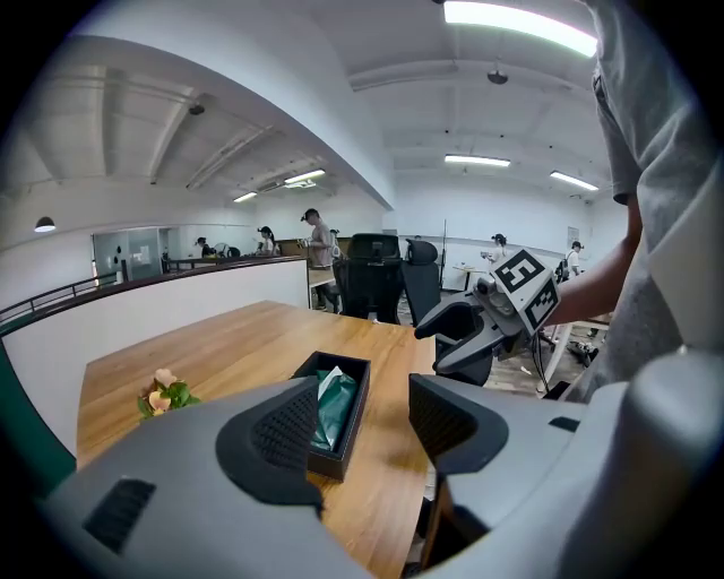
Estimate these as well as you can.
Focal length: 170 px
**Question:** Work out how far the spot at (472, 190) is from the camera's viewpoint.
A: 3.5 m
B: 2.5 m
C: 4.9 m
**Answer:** A

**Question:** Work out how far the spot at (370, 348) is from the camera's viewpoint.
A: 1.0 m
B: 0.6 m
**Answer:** B

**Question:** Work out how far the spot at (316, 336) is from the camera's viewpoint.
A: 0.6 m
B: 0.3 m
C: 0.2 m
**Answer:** A

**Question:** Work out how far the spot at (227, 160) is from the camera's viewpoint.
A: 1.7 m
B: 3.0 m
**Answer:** B

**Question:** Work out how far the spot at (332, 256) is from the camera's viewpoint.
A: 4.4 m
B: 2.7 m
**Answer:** B

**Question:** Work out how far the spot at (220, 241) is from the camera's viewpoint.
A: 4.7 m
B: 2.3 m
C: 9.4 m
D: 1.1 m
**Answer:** A

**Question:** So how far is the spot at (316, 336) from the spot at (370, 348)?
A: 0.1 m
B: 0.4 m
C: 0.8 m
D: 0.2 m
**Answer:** D

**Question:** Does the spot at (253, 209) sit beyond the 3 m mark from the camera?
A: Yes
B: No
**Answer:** A

